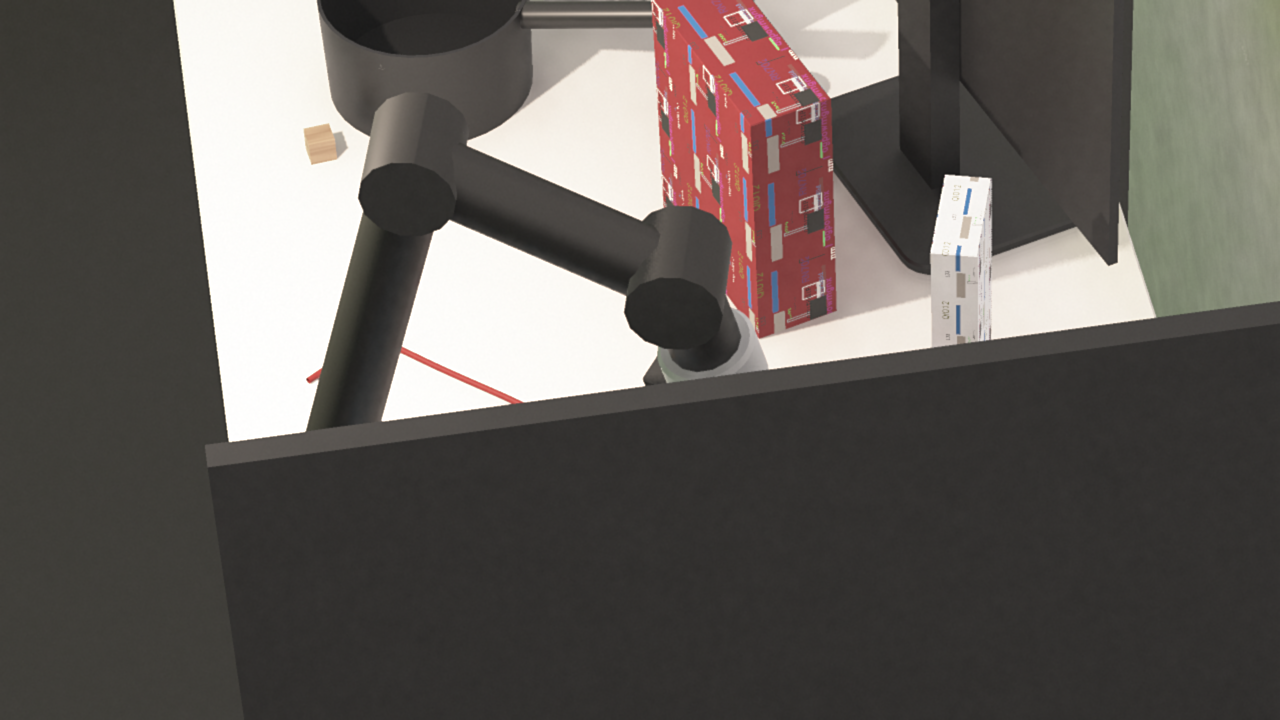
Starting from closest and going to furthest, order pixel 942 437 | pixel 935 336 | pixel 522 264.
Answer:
1. pixel 942 437
2. pixel 935 336
3. pixel 522 264

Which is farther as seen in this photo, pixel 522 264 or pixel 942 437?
pixel 522 264

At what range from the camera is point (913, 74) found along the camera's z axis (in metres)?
4.000

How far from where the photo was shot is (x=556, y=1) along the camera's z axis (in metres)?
4.097

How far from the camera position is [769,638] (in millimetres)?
3344

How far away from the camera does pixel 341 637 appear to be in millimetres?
3286

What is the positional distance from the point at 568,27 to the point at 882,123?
26.0 cm

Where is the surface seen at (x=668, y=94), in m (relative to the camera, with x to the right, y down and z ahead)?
(0.022, -0.202, 3.951)

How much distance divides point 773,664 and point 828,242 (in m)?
0.624

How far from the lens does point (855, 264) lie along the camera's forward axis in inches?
157.59

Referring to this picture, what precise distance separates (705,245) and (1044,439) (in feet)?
0.887

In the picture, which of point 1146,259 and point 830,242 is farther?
point 1146,259

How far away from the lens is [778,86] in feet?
12.563

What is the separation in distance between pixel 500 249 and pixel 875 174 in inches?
11.84

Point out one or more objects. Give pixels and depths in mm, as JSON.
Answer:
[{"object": "cube", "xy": [320, 144], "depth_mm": 4106}, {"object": "monitor", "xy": [993, 120], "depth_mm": 3948}]

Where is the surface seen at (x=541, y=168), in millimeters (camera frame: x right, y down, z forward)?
(-78, -152, 4102)

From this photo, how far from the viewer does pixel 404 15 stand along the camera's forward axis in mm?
4238

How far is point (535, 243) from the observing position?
337.2cm
